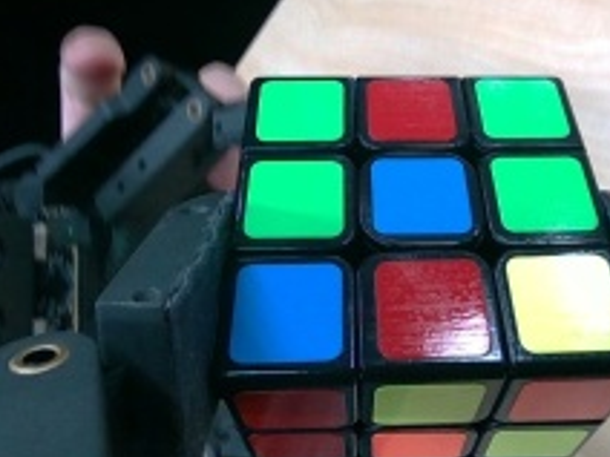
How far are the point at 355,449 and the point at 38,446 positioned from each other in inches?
2.16

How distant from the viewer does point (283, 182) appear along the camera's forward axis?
100mm

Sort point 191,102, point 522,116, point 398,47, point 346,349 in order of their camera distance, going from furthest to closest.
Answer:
point 398,47, point 191,102, point 522,116, point 346,349

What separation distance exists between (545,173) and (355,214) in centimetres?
3.1

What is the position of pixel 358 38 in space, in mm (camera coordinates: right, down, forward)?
(36, -126, 406)

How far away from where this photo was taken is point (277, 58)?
1.585 feet

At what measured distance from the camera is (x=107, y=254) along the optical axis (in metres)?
0.194

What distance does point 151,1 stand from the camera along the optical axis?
3.561 feet

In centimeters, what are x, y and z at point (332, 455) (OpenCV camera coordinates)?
(0.5, 3.6, 10.1)

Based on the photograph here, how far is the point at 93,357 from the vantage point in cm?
6.8

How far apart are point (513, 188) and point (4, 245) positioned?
0.447 ft

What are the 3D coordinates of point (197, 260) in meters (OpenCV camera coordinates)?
(-0.013, 0.004, 0.079)

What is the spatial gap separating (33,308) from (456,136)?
13.4cm

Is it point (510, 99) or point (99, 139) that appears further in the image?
point (99, 139)

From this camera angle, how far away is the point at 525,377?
8.0cm

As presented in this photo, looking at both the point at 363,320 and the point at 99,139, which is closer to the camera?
the point at 363,320

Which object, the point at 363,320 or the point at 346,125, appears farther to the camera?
the point at 346,125

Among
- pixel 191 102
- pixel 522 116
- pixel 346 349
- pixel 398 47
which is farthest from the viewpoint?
pixel 398 47

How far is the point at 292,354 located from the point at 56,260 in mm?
128

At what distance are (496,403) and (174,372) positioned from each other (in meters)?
0.044

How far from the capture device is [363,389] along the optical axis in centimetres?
8.3

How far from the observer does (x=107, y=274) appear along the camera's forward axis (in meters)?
0.195

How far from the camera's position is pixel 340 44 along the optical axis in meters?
0.421
